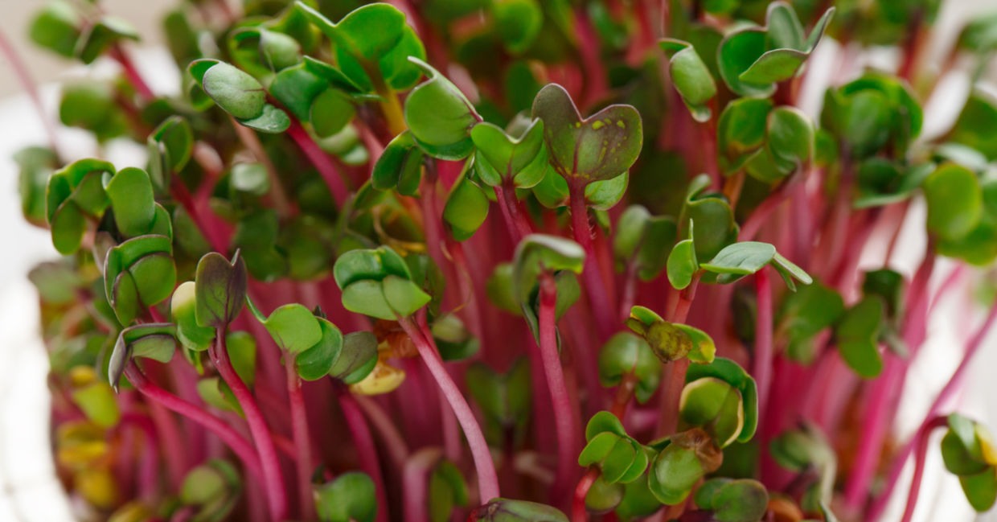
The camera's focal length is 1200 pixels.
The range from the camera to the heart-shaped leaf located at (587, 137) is 10.1 centimeters.
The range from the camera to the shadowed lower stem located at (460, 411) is 11.5 centimeters.
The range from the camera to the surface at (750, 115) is 11.9 centimeters.
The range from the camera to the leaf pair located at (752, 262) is 10.0 centimeters.
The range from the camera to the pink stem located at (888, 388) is 14.2 centimeters.
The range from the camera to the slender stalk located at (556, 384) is 11.4 centimeters.
